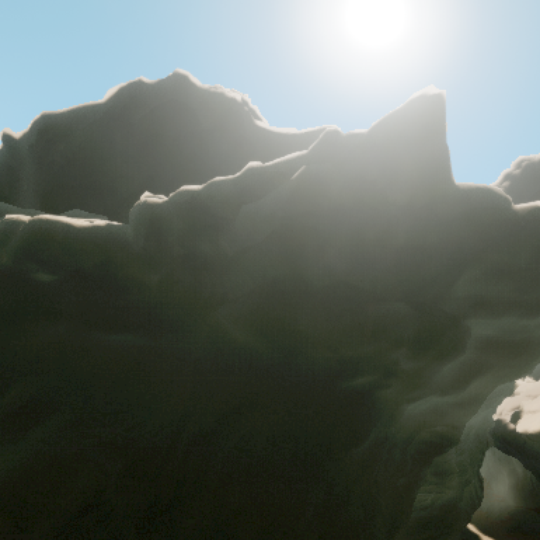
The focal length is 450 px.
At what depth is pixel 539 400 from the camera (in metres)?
28.6

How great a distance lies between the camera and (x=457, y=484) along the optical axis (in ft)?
70.7

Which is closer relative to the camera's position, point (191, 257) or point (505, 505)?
point (191, 257)

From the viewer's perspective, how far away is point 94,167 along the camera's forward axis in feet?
144

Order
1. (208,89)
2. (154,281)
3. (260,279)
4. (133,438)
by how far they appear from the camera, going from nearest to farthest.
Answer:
(133,438) → (260,279) → (154,281) → (208,89)

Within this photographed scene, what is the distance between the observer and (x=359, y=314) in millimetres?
10280

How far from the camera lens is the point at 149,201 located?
1569 centimetres

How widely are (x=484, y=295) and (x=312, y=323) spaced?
4.68 metres

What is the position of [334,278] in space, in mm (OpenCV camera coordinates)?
(1764, 240, 11860)

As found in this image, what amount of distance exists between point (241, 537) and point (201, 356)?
520 cm

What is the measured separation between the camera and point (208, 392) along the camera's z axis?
1209 centimetres

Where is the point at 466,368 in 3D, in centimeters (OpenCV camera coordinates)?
(570, 284, 1220)

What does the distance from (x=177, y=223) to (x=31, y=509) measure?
9.03 m

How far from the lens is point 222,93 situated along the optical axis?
1915 inches

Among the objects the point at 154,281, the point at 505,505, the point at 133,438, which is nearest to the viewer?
the point at 133,438

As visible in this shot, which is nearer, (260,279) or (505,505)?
(260,279)

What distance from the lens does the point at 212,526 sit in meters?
9.85

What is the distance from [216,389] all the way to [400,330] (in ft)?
16.8

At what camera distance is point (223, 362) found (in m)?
12.5

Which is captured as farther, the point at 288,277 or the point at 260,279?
the point at 260,279

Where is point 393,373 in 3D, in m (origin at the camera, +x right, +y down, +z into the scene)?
(3.20, 2.68, 11.09)

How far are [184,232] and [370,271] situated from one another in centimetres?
689

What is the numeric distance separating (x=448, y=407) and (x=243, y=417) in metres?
7.01
